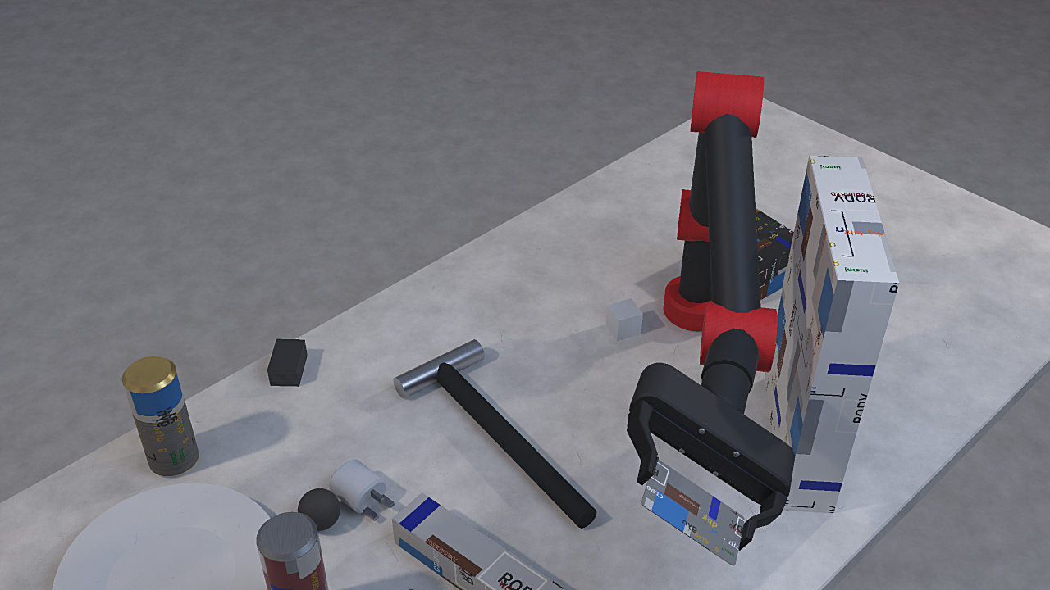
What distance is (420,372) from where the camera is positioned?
50.28 inches

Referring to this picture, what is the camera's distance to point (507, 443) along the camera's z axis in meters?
1.200

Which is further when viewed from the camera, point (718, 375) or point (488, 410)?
point (488, 410)

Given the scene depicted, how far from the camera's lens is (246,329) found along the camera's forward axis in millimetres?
2692

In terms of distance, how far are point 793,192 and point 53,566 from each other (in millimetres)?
1074

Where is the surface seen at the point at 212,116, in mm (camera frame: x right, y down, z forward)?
(-971, -554, 3452)

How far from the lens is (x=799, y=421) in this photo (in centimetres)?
109.3

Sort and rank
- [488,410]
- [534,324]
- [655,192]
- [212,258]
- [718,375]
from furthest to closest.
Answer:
[212,258] → [655,192] → [534,324] → [488,410] → [718,375]

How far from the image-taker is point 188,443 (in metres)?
1.175

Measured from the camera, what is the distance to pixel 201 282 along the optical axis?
9.286ft

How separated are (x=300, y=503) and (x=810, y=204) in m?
0.588

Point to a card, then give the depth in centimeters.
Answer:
(694, 512), 85.0 centimeters

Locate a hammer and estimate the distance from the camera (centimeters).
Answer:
(495, 425), 121.7 centimeters

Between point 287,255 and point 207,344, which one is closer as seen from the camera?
point 207,344

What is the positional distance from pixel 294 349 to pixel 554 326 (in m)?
0.316

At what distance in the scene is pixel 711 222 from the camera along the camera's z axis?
1057mm

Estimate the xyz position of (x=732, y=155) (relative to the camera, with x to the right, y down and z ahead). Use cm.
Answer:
(19.6, -13.3, 105.5)

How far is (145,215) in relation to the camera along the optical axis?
10.004 feet

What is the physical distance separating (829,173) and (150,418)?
0.720 metres
